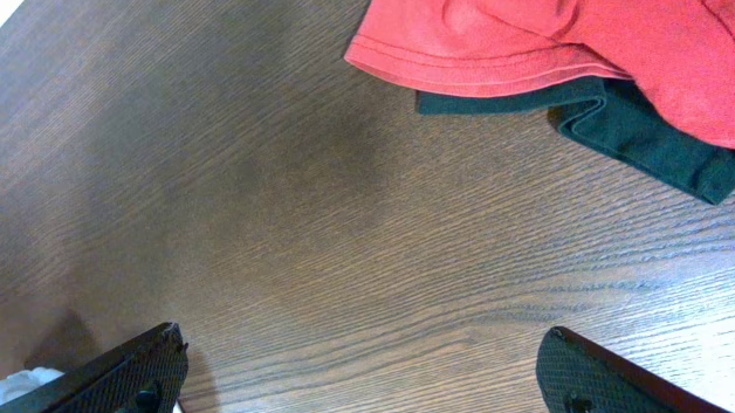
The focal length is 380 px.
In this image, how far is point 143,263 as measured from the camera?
0.313 m

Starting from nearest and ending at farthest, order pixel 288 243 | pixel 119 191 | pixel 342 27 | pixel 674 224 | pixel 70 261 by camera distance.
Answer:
pixel 674 224, pixel 342 27, pixel 288 243, pixel 119 191, pixel 70 261

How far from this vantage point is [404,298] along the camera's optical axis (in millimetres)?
233

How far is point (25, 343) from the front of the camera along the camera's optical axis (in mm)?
381

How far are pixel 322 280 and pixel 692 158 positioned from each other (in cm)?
20.8

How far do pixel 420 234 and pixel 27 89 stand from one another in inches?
16.01

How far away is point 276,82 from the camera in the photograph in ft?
0.849

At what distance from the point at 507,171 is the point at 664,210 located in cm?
7.5

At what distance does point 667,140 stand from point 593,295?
8.2 cm

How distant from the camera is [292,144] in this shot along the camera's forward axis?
25.7cm

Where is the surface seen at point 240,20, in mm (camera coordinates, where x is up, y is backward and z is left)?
(132, -267, 90)

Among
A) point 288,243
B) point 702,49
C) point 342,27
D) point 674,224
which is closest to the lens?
point 702,49

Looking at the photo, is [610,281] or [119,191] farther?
[119,191]

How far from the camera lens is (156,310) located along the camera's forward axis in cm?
31.1

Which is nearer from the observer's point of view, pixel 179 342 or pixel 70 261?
pixel 179 342

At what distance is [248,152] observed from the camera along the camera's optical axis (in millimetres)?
270

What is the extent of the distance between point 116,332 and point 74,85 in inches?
8.85

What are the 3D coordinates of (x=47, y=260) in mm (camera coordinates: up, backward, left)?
(-52, -361, 311)

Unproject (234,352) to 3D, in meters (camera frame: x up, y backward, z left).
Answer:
(-0.110, -0.282, 0.100)

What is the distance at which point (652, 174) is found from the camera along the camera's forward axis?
0.603 ft

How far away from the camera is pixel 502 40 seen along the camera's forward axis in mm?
200

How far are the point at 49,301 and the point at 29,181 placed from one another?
119 mm
